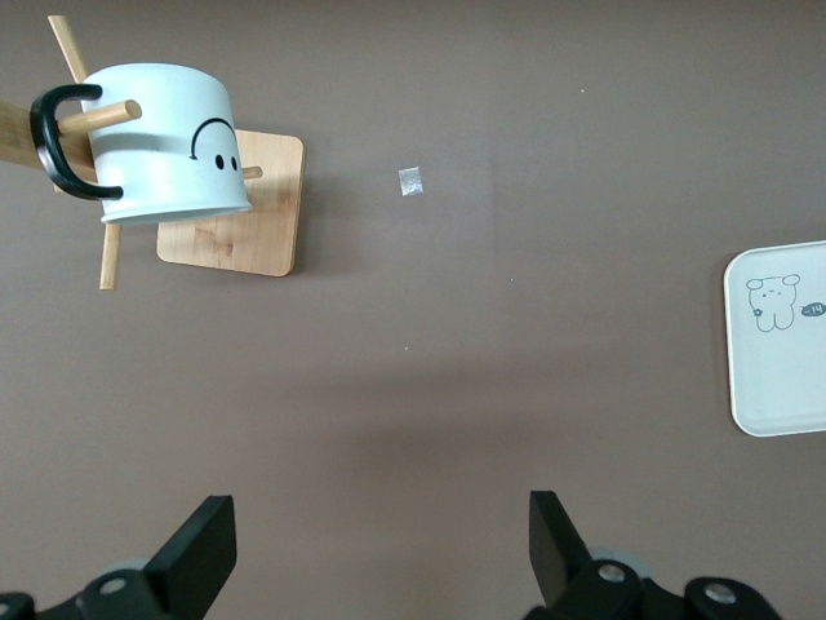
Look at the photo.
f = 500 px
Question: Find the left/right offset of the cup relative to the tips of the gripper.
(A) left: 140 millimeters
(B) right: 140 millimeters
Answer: (A) left: 140 millimeters

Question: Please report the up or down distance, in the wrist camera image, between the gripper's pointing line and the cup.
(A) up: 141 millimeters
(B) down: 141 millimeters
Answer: (A) up: 141 millimeters

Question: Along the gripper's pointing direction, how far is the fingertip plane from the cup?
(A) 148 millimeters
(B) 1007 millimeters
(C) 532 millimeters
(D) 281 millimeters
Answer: (A) 148 millimeters

